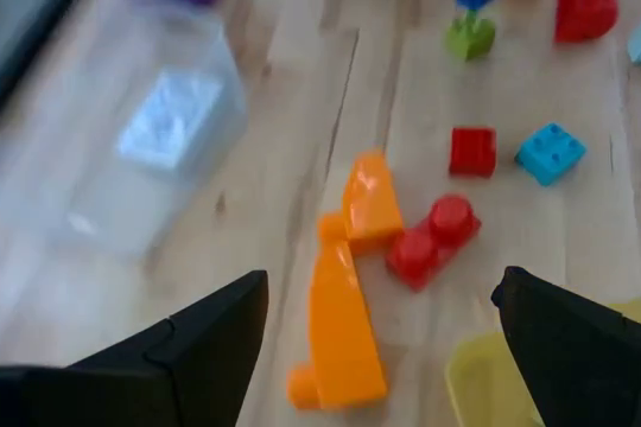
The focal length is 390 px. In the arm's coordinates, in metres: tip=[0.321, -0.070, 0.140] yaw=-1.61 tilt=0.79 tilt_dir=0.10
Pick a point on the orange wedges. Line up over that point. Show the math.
Orange wedges: pixel (349, 301)
Spot straight below the gripper: (397, 347)
Gap right in the picture ≈ -0.027 m
Gap up in the picture ≈ 0.023 m
Picture right, in the arm's axes = (cos(yaw), sin(yaw)) = (cos(-1.61), sin(-1.61)) = (-0.039, -0.999)
Picture up, in the arm's axes = (-sin(yaw), cos(yaw)) = (0.999, -0.039)
Move = gap right × picture right + gap up × picture up = -0.027 × (-0.039, -0.999) + 0.023 × (0.999, -0.039) = (0.024, 0.026) m
Goal = tip + move = (0.321, -0.070) + (0.024, 0.026) = (0.345, -0.044) m
Length of the move = √(0.024² + 0.026²) = 0.035 m
Already lined up (within 0.02 m)? 0.035 ≥ 0.02, so no
